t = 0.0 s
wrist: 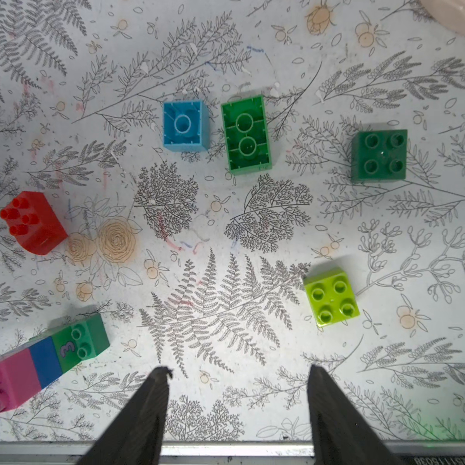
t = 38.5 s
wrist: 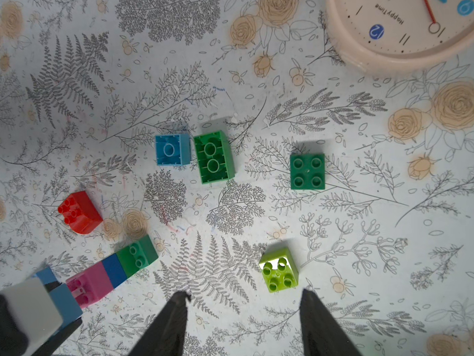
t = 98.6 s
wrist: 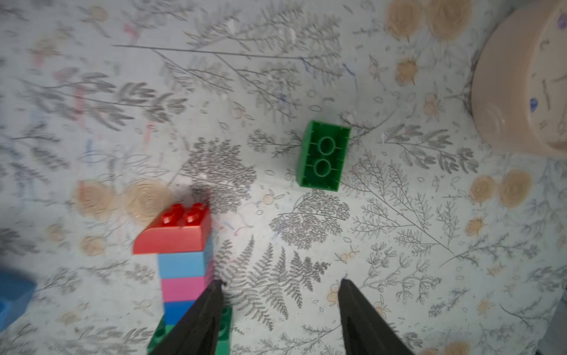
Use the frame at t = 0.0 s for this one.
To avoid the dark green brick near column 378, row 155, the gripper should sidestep left.
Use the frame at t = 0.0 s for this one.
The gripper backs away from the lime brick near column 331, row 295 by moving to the left.
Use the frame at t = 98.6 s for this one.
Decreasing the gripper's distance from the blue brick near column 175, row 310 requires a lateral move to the left.
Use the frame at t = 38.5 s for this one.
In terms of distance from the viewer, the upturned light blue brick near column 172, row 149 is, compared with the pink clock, farther.
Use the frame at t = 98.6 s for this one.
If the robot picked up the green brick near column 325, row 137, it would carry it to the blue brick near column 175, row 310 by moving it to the left in the frame.
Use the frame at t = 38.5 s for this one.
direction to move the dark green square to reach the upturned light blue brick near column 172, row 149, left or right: left
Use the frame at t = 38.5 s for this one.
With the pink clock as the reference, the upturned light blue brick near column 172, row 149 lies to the left in the picture.
